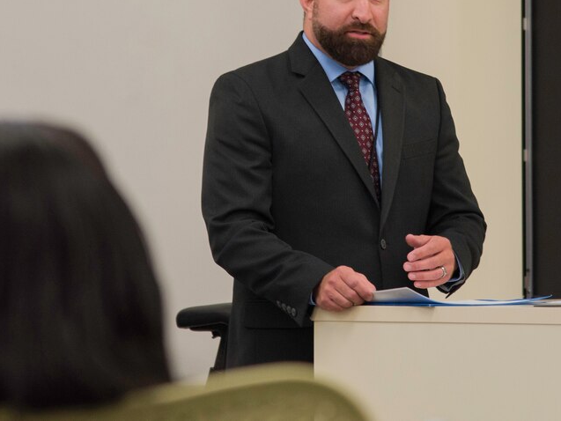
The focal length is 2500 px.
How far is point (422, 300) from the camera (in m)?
5.059
